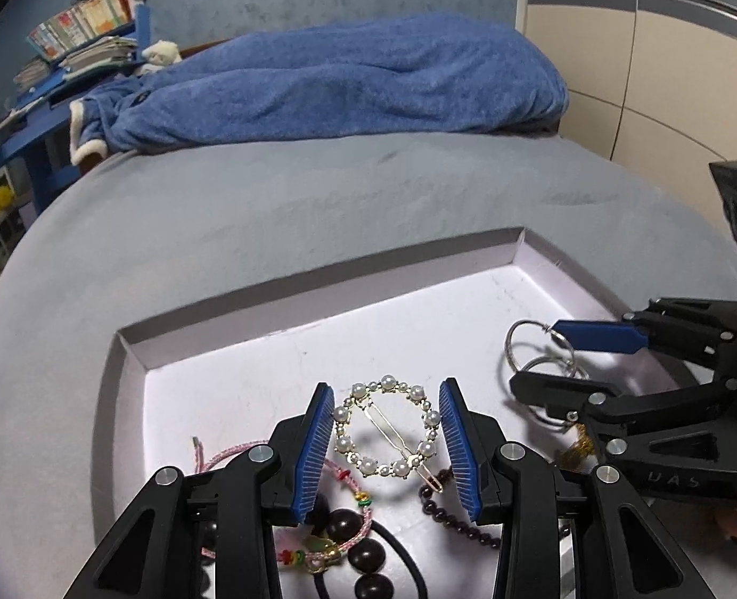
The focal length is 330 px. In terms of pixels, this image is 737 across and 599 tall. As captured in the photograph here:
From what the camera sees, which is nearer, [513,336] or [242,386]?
[242,386]

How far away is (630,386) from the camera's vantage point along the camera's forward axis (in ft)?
0.506

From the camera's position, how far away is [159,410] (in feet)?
0.490

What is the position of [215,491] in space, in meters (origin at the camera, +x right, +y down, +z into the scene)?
(-0.039, 0.047, 0.065)

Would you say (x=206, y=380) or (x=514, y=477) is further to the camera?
(x=206, y=380)

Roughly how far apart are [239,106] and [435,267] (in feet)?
2.354

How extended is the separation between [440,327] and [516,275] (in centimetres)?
8.9

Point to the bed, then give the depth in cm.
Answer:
[282,198], 36.5 cm

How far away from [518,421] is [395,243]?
185 mm

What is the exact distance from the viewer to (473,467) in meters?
0.071

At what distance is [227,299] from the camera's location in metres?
0.171

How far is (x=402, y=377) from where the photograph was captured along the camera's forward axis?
6.75 inches

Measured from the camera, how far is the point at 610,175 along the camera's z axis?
534 millimetres

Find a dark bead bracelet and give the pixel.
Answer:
(370, 560)

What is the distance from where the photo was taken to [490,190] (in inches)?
15.55

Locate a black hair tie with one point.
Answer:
(415,587)

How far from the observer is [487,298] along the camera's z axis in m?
0.217

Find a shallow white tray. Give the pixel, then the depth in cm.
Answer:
(218,385), 16.5 cm

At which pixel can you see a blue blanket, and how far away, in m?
(335, 87), 0.671 m

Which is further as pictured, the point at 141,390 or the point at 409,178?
the point at 409,178

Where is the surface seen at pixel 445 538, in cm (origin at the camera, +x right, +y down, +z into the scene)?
(3.0, 9.8, 10.5)

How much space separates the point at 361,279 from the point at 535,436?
0.439 feet

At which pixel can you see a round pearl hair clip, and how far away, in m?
(389, 427), 0.146 m
